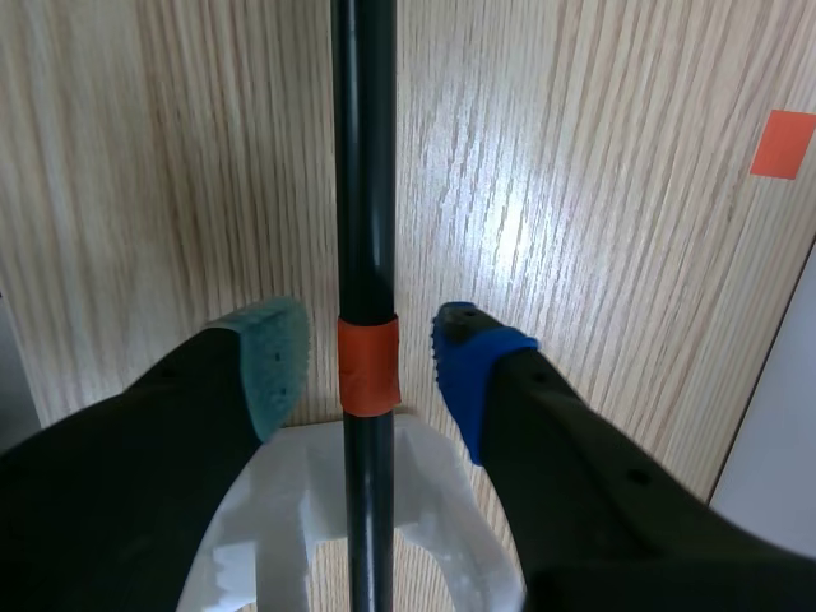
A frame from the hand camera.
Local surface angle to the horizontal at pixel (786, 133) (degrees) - 0 deg
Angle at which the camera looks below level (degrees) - 60 deg
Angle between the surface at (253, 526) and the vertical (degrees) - 25 deg
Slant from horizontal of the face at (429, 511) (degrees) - 80 deg
